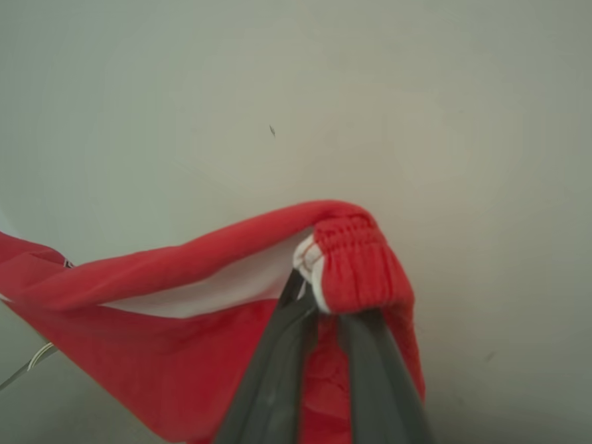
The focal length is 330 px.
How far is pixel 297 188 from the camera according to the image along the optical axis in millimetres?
269

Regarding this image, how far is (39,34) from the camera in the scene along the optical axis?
30.8cm

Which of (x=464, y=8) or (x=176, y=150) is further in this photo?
(x=176, y=150)

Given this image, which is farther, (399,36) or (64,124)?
(64,124)

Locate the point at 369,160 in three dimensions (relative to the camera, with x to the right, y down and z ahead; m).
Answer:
(0.052, -0.044, 0.229)

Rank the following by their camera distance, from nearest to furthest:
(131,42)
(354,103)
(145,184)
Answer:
(354,103)
(131,42)
(145,184)

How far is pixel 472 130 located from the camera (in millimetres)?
189

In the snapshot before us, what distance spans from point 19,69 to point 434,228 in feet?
1.391

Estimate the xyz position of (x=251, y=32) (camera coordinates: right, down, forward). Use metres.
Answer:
(-0.029, -0.126, 0.220)

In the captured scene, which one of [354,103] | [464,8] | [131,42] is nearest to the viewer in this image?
[464,8]

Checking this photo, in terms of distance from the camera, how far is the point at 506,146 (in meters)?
0.185

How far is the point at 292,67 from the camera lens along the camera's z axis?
22.0 cm

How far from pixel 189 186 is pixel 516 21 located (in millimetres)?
283

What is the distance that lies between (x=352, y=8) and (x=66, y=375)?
0.449m

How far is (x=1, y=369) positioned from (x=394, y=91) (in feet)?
1.639

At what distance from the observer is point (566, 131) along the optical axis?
6.54 inches

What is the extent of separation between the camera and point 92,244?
0.461 m

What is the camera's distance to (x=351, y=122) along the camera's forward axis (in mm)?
221

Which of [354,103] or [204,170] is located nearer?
[354,103]

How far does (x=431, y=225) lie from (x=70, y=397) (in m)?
0.387

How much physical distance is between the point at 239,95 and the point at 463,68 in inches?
6.13

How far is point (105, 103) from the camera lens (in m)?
0.315

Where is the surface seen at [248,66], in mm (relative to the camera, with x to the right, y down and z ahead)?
(-33, -109, 234)
